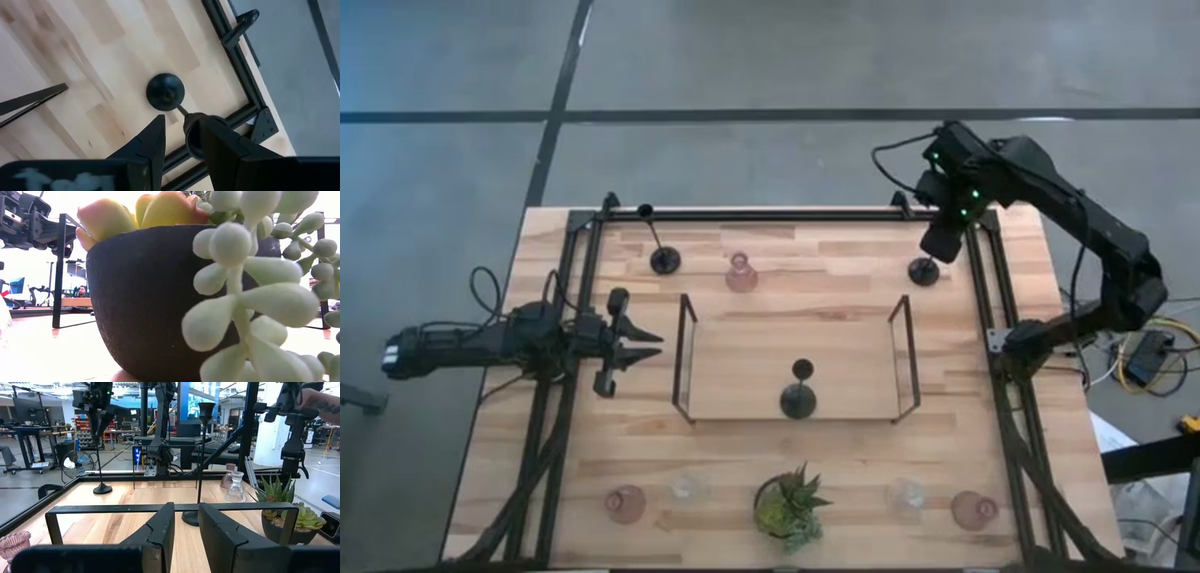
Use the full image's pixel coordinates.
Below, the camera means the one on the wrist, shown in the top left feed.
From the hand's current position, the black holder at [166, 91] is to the left.
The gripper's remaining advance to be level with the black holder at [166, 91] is 19 cm.
